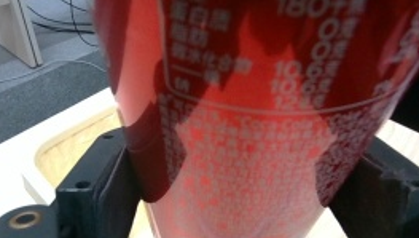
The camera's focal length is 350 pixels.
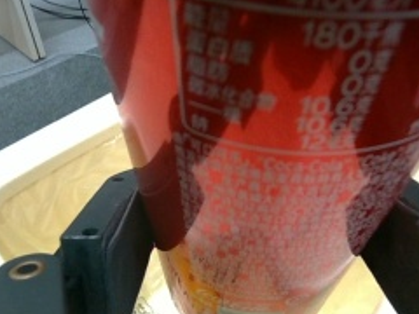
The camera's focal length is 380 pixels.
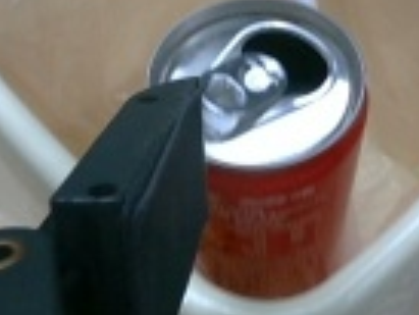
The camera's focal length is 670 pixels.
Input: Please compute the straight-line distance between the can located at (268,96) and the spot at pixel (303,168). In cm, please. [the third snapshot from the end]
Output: 1.9 cm.
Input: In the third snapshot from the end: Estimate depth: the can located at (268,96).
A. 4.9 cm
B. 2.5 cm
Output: A. 4.9 cm
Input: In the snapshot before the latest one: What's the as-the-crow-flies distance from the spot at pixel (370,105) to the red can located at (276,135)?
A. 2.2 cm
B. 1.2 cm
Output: B. 1.2 cm
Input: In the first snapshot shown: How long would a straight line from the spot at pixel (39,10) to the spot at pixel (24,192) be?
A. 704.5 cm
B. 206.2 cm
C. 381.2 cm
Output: B. 206.2 cm
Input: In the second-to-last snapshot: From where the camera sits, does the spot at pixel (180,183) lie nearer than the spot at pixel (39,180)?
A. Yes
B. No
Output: A. Yes
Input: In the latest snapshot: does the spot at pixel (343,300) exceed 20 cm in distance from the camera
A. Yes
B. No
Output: B. No
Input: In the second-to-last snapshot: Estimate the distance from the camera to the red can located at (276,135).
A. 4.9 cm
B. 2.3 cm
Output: A. 4.9 cm
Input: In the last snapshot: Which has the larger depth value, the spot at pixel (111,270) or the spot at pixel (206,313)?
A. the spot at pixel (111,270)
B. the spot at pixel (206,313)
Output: B. the spot at pixel (206,313)
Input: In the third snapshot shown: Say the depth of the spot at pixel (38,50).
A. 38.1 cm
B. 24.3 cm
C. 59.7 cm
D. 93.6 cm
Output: B. 24.3 cm
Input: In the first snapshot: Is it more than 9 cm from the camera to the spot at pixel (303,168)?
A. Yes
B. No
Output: B. No
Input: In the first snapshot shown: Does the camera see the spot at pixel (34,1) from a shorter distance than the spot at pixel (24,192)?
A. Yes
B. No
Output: B. No
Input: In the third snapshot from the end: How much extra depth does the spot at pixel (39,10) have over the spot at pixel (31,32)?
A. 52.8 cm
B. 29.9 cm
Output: A. 52.8 cm
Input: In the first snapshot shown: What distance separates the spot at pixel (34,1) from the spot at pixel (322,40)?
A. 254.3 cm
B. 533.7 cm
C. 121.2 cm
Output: A. 254.3 cm
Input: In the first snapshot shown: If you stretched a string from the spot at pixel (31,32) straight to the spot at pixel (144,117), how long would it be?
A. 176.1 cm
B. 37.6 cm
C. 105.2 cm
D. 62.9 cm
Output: A. 176.1 cm
